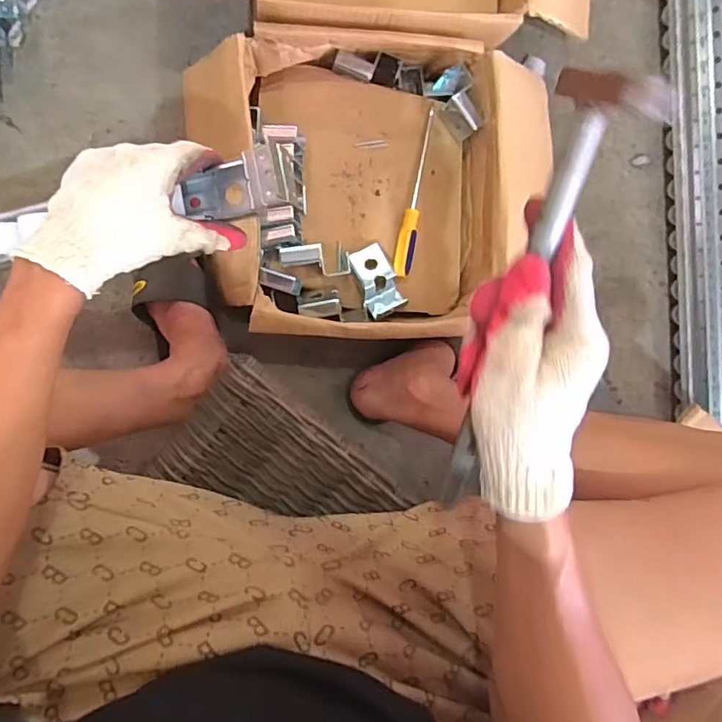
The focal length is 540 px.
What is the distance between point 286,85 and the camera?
621mm

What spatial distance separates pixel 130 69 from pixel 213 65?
131 mm

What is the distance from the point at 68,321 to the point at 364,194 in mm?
404

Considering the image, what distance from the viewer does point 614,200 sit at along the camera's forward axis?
798 millimetres

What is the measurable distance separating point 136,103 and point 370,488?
0.545 metres

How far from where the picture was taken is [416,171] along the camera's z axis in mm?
666

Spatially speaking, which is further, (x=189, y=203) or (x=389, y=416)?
(x=389, y=416)

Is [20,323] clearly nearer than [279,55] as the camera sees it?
Yes

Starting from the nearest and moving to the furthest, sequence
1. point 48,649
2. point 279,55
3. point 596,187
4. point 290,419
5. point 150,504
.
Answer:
point 48,649, point 150,504, point 290,419, point 279,55, point 596,187

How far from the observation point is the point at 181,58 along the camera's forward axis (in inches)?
25.51

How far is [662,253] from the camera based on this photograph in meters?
0.811

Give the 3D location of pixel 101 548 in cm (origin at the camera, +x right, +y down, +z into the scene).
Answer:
(-18.8, 13.4, 39.6)

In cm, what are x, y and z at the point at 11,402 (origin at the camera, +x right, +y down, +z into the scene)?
(-21.9, 2.5, 32.9)

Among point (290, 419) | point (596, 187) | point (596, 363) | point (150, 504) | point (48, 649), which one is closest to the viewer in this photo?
point (596, 363)

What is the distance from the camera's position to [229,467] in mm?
528

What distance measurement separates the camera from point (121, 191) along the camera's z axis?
1.180 feet

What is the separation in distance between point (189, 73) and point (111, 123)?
11.9cm

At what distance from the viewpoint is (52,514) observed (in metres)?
0.387

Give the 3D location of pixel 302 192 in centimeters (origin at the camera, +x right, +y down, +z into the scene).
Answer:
(-7.2, -20.7, 63.9)

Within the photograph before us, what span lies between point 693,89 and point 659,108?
4.5 cm

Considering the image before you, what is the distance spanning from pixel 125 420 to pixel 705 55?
3.034 ft

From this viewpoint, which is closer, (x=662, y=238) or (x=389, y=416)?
(x=389, y=416)

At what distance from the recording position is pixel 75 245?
35.1 cm
